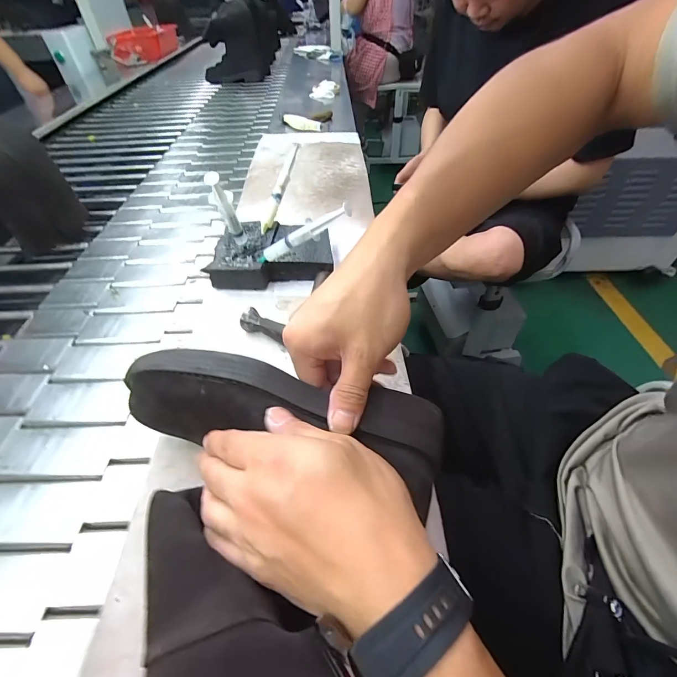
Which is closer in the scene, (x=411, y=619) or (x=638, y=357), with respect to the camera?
(x=411, y=619)

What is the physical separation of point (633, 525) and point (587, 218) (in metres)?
1.46

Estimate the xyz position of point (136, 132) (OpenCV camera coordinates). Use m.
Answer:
(-0.678, -0.693, 1.153)

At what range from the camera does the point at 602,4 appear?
2.491 ft

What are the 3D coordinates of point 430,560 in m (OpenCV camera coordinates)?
(0.042, 0.102, 0.158)

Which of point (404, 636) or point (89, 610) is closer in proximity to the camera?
point (404, 636)

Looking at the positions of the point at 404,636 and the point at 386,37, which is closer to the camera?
the point at 404,636

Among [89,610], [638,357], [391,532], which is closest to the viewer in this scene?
[391,532]

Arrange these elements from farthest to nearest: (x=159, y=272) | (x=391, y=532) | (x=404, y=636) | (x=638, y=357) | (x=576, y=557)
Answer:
(x=638, y=357), (x=159, y=272), (x=576, y=557), (x=391, y=532), (x=404, y=636)

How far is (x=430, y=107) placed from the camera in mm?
897

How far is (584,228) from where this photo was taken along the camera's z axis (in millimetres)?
1396

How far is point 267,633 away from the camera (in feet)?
0.55

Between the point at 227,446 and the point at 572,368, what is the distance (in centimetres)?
48.4

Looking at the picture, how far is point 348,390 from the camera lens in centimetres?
23.7

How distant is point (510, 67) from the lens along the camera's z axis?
0.861 feet

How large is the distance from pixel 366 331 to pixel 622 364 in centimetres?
158.7

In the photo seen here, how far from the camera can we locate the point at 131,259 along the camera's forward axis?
0.63 meters

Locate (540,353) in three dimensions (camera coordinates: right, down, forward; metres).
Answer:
(0.844, 0.061, 1.431)

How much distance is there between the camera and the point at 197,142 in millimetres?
1042

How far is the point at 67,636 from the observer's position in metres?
0.27

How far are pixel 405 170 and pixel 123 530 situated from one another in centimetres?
77.7

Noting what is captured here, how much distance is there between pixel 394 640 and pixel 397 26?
2584 mm

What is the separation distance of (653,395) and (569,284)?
1384 millimetres
